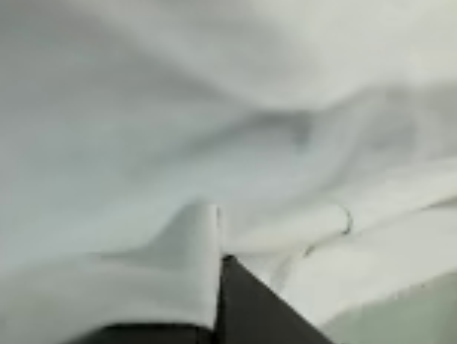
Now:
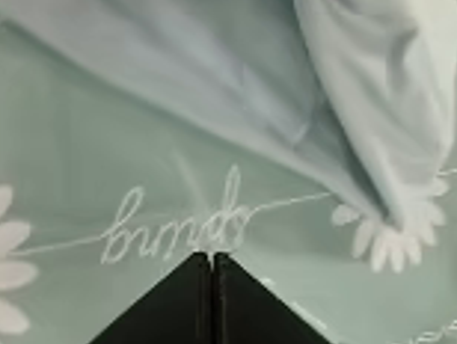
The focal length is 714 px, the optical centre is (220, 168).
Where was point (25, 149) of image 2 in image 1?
out of view
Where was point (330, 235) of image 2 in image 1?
out of view
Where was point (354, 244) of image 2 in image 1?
out of view
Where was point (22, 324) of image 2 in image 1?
out of view
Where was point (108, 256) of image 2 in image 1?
out of view
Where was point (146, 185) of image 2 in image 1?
out of view
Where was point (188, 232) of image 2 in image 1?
out of view
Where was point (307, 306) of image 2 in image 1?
out of view
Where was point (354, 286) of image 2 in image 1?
out of view
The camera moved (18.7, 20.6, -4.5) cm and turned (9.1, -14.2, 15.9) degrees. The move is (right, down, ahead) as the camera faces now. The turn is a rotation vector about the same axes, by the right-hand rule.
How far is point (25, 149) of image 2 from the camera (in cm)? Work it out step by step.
Same point in image 1: out of view, so can't triangulate
Depth ≈ 33.4 cm
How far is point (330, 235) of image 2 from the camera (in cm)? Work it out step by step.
Same point in image 1: out of view, so can't triangulate
Depth ≈ 44.5 cm
